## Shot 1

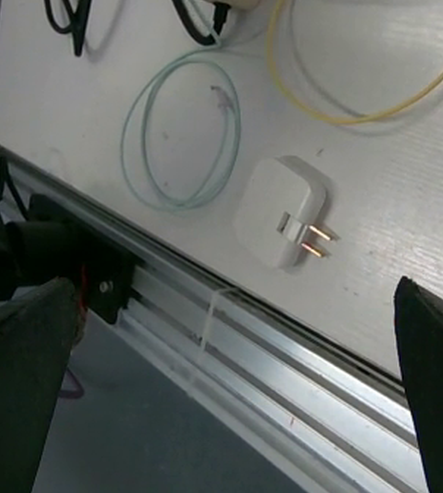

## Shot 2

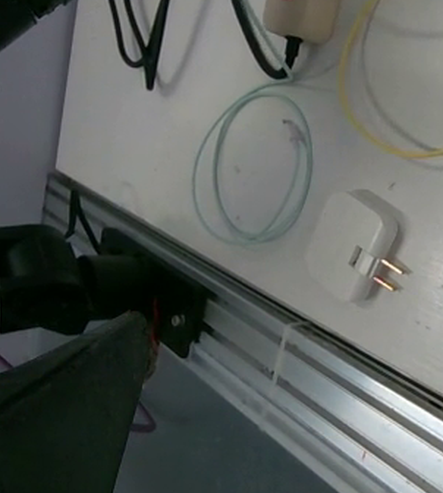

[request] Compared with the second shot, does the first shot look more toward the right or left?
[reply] right
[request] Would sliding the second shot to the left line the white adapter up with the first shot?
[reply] yes
